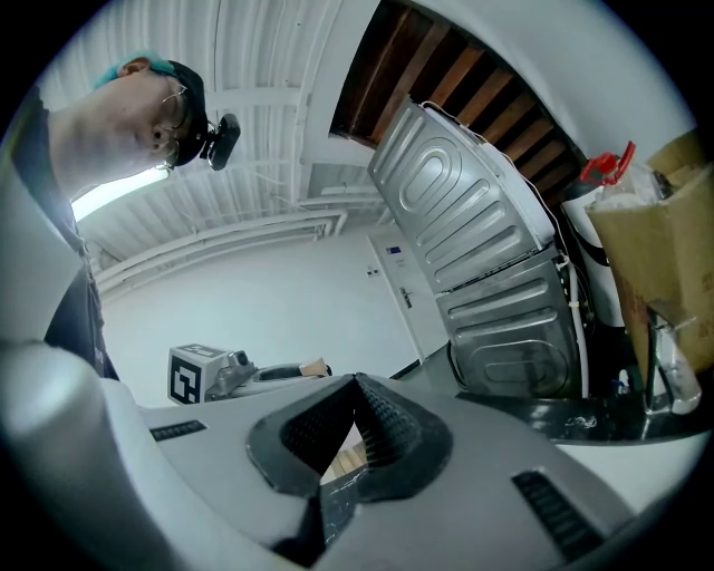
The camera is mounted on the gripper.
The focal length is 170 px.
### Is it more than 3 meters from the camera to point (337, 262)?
No

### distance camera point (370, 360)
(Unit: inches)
80 inches from the camera.

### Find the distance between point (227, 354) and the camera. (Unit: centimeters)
Maybe 18 centimeters.

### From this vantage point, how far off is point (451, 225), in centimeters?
Roughly 58 centimeters.

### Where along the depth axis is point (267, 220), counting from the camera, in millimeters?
The camera is 1657 millimeters from point (267, 220).

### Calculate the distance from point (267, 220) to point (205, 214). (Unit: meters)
That's roughly 0.77 meters.

